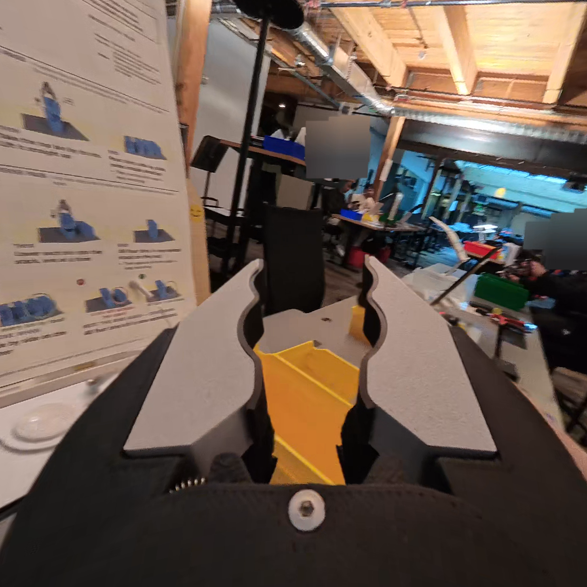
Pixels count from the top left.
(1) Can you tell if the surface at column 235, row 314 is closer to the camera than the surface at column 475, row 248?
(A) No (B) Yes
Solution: B
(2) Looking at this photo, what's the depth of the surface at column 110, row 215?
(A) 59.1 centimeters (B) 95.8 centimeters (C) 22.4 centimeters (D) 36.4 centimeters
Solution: D
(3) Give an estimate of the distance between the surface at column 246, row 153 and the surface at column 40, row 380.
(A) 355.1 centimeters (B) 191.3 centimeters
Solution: B
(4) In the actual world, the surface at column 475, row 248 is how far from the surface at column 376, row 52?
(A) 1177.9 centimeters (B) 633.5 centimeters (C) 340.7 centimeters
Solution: C
